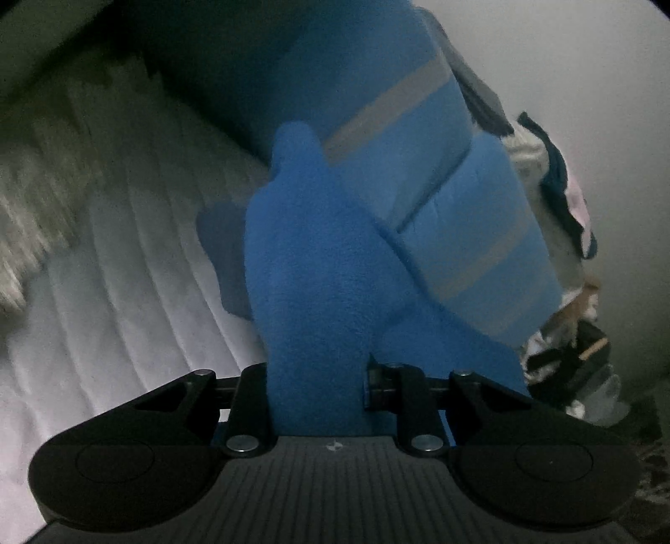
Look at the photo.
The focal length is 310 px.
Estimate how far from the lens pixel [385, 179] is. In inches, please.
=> 17.8 inches
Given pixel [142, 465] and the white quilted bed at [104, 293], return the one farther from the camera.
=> The white quilted bed at [104, 293]
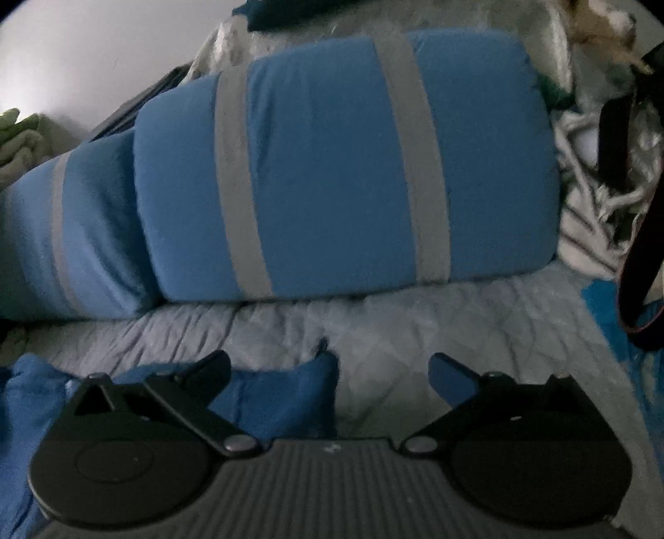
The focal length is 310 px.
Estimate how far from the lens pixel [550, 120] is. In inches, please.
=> 10.8 inches
